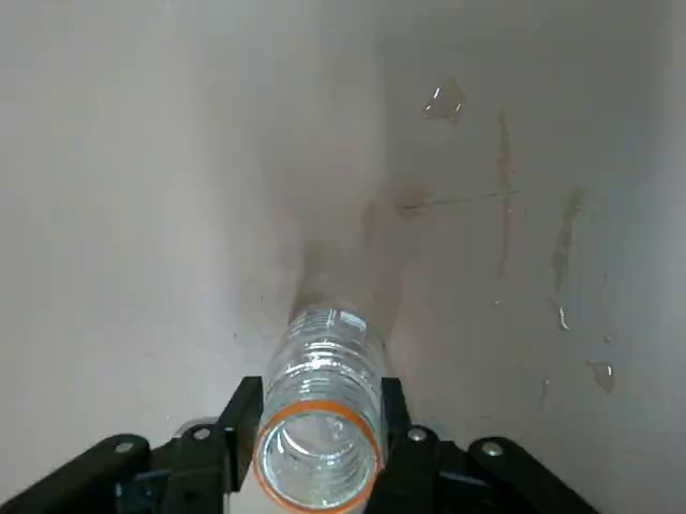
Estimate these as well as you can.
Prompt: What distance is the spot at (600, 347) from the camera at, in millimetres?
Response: 228 millimetres

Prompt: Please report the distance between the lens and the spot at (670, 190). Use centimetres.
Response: 21.2 centimetres

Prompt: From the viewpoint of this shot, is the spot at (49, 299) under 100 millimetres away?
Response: No

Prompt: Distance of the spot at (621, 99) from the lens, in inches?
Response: 8.1 inches

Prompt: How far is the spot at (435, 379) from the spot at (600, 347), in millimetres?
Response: 92 millimetres

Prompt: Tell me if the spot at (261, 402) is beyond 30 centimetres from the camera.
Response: No

